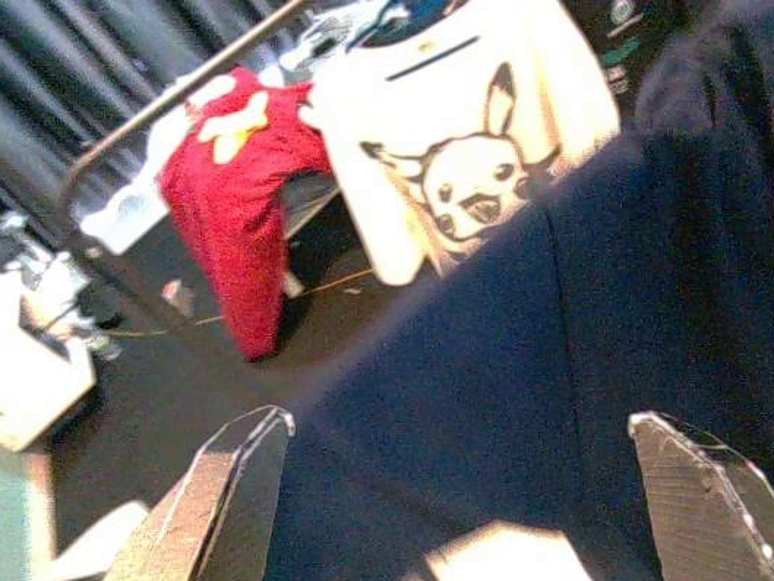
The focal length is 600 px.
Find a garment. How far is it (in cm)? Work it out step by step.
Pixel: (449, 123)
Edge pixels: (340, 185), (603, 76)
Span in pixels = sqrt((603 - 340)^2 + (185 - 76)^2) = 285 px
Real span ≈ 40.7 cm
Distance = focal length * real span / span in pixels = 600 * 40.7 / 285 = 85.7 cm
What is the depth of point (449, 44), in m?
0.769
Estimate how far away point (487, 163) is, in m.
0.855
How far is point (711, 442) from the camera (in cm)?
9.3
